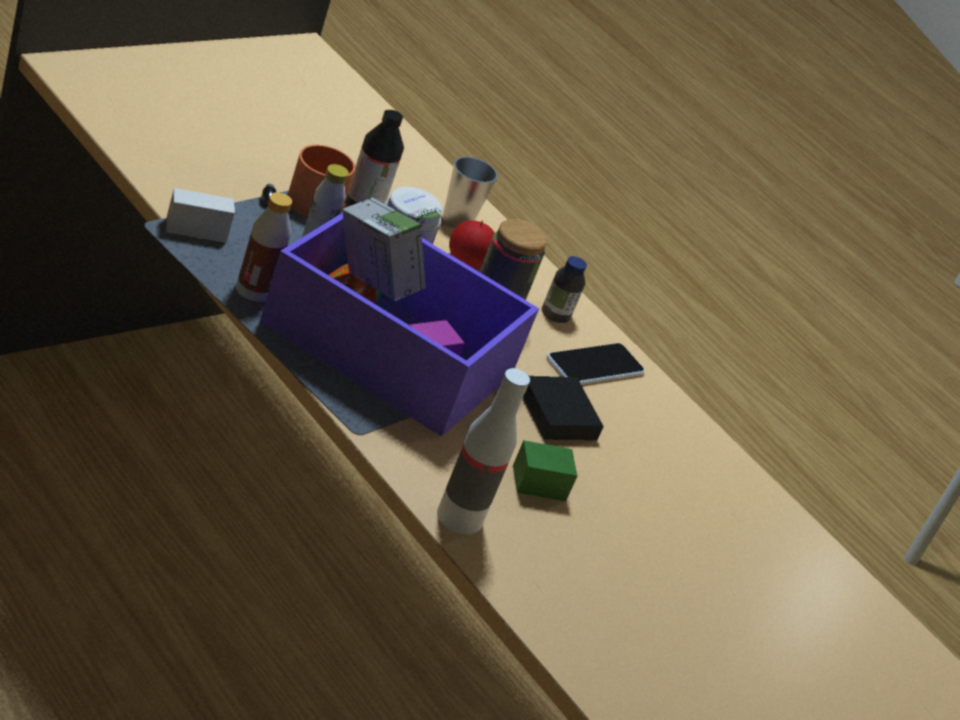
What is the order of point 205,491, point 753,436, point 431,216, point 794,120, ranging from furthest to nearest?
point 794,120
point 753,436
point 205,491
point 431,216

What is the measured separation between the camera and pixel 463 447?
86.15 inches

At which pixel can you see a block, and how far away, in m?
(200,215), 2.533 m

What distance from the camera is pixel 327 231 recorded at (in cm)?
246.3

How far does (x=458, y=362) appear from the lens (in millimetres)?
2310

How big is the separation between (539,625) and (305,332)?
0.535 m

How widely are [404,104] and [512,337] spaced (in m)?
2.055

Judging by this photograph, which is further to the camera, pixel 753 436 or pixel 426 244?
pixel 753 436

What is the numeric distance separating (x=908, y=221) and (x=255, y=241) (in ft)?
8.863

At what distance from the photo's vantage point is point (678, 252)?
4223 millimetres

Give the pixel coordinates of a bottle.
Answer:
(327, 198)

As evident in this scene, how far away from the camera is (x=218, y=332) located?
3443 millimetres

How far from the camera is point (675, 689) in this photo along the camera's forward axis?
7.009 ft

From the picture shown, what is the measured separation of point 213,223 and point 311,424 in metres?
0.832

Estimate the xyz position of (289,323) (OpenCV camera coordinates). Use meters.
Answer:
(-0.255, -0.049, 2.422)

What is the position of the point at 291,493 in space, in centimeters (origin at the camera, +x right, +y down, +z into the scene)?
(-32.8, 23.2, 314.9)

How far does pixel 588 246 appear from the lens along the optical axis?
411.8 cm

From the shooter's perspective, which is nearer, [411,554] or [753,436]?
[411,554]

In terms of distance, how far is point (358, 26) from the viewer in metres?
4.624
